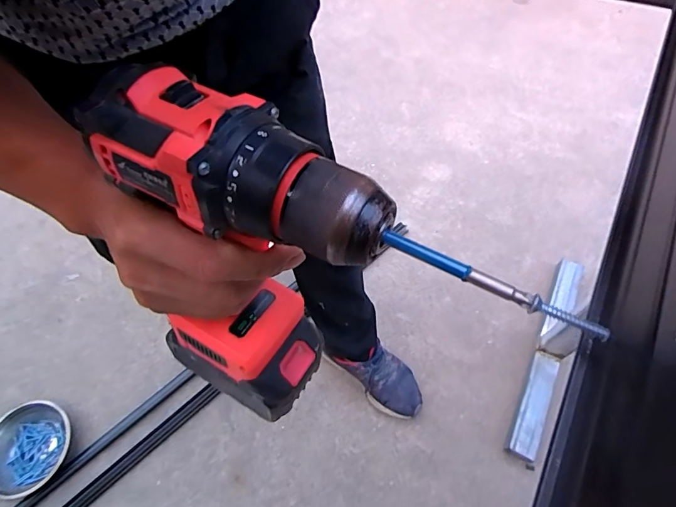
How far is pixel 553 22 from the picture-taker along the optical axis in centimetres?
159.5

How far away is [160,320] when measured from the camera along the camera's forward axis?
1.082 m

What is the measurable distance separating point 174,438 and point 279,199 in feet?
3.071

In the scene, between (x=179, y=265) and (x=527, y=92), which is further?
(x=527, y=92)

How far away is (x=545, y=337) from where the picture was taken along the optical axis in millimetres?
931

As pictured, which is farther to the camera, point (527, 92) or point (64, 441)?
point (527, 92)

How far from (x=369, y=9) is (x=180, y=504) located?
5.839 ft

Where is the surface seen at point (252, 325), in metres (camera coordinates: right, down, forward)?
(-0.060, 0.051, 0.295)

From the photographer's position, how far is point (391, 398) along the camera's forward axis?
2.958ft

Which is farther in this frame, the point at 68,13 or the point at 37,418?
the point at 37,418

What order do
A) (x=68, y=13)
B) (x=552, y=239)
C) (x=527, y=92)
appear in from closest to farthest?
(x=68, y=13)
(x=552, y=239)
(x=527, y=92)

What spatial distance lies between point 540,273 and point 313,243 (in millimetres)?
1058

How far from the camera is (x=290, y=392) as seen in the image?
31.6 cm

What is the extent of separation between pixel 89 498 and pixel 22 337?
484mm

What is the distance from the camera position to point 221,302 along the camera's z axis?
9.28 inches

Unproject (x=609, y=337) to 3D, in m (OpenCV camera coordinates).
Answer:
(0.095, 0.030, 0.147)

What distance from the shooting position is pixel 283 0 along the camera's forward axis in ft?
1.592

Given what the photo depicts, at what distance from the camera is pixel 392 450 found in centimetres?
89.2

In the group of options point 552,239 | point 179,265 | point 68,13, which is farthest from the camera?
point 552,239

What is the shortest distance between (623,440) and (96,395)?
1.103 meters

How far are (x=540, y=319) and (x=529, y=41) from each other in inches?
42.78

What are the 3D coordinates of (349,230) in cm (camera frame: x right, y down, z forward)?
(0.4, -0.9, 16.2)

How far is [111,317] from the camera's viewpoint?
1.072 metres
